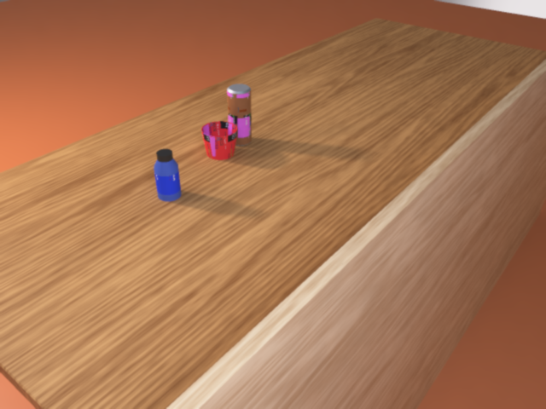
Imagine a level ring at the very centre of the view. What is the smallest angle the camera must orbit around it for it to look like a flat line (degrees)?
about 34°

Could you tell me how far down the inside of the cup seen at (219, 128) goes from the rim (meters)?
about 0.058 meters

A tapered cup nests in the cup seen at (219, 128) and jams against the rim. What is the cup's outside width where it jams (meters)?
about 0.076 meters

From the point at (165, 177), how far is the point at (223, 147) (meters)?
about 0.188 meters

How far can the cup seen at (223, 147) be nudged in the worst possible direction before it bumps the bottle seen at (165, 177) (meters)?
about 0.131 meters

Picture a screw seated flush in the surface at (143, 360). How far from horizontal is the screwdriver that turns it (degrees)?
about 90°

